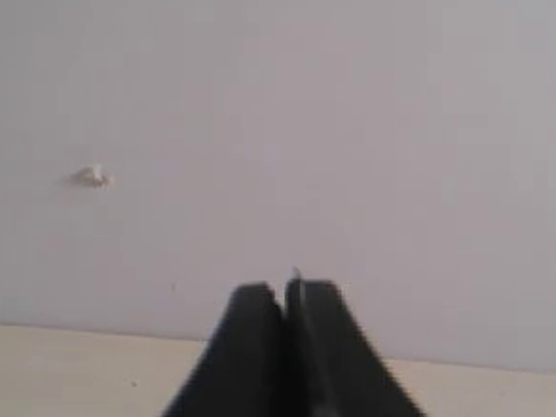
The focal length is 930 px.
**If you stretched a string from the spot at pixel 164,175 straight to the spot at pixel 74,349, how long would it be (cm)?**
The straight-line distance between the spot at pixel 164,175 and the spot at pixel 74,349 is 14.5 centimetres.

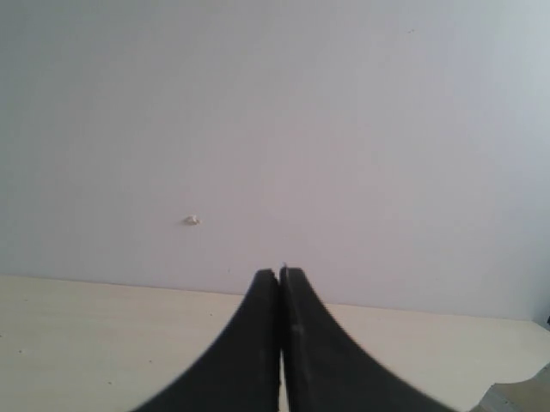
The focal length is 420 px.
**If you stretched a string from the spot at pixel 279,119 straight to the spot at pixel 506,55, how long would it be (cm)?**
The straight-line distance between the spot at pixel 279,119 and the spot at pixel 506,55 is 45.7 centimetres.

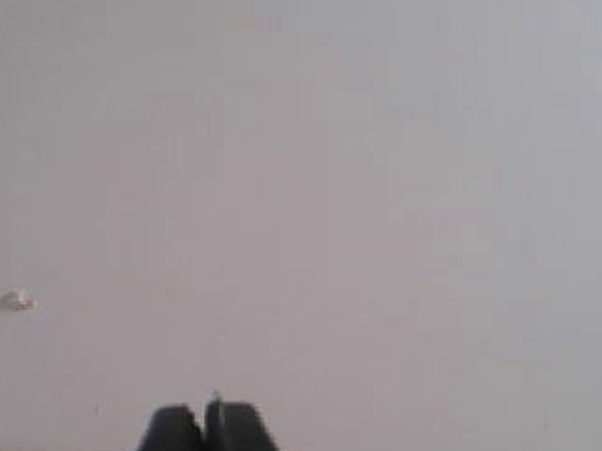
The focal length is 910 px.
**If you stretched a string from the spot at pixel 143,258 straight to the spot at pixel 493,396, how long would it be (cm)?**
The straight-line distance between the spot at pixel 143,258 and the spot at pixel 493,396 is 36.7 centimetres.

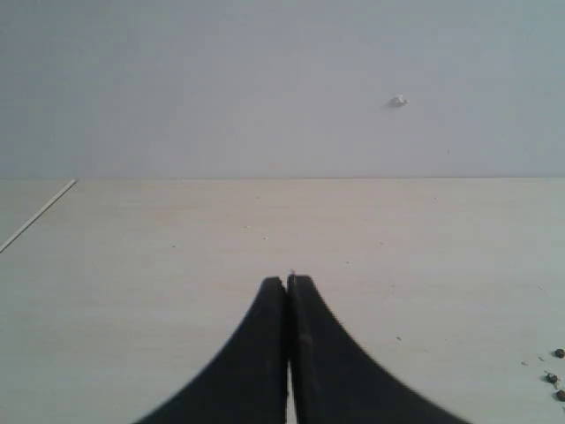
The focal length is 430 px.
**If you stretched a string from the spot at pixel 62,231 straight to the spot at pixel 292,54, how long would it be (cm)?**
The straight-line distance between the spot at pixel 62,231 and the spot at pixel 292,54 is 39.4 centimetres.

